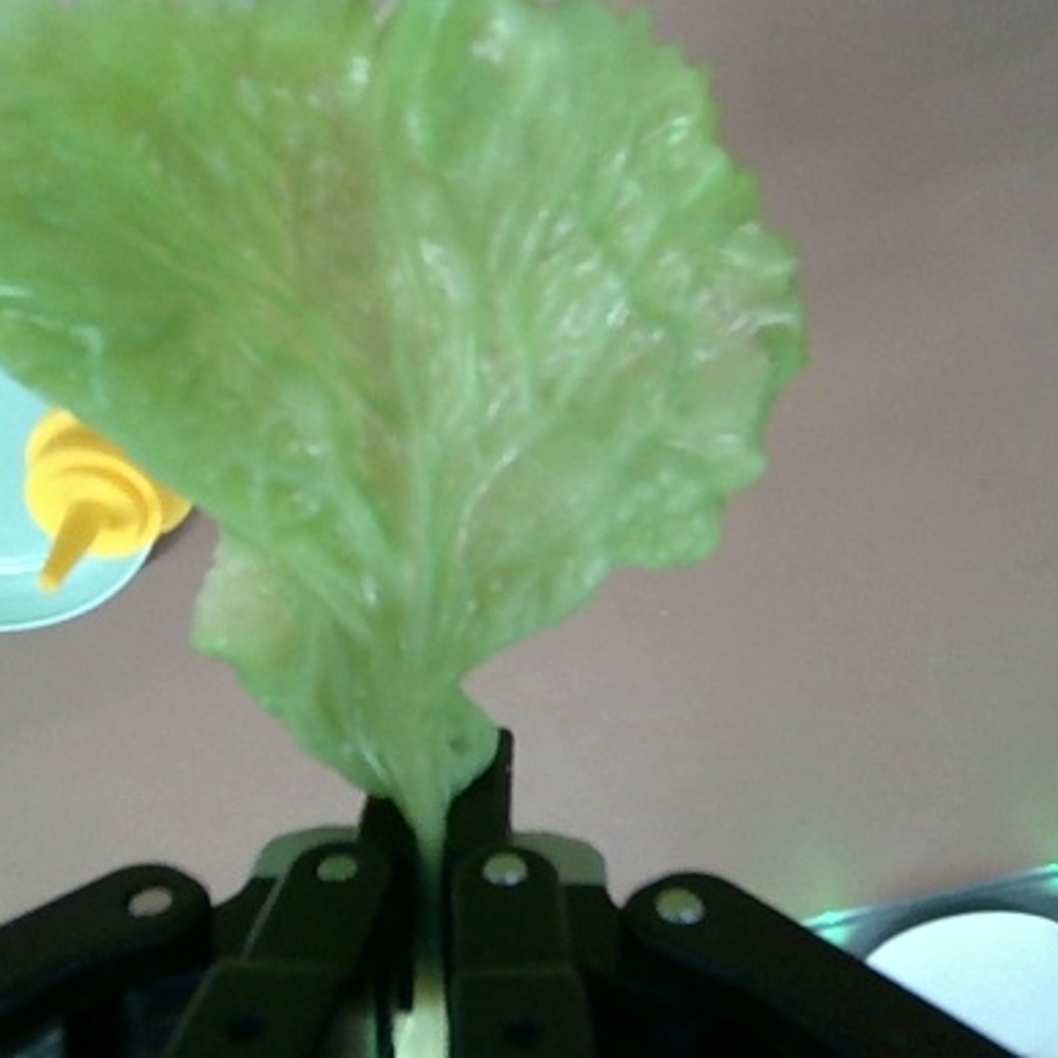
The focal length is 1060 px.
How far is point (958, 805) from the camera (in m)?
0.585
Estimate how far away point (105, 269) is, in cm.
12.1
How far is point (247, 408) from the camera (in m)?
0.124
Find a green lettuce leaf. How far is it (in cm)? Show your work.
Position in the image: (416, 277)
Endpoints: (148, 468), (606, 5)
Span in pixels = √((606 − 148)² + (468 − 5)²) = 651 px
Actual span ≈ 7.8 cm
Distance from the camera = focal length × actual span / span in pixels = 1060 × 7.8 / 651 = 12.7 cm
